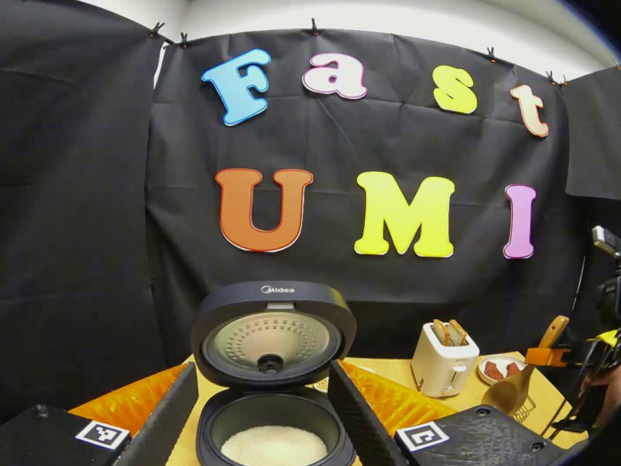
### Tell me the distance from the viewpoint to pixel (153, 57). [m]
About 0.739 m.

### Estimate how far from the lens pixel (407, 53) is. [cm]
80.5 cm from the camera.

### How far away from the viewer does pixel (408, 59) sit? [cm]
Estimated at 80.6 cm.

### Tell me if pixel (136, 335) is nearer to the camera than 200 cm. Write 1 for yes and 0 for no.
1

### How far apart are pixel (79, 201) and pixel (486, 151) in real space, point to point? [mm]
Roughly 1297 mm.

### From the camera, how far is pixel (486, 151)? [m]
Roughly 0.806 m from the viewpoint.

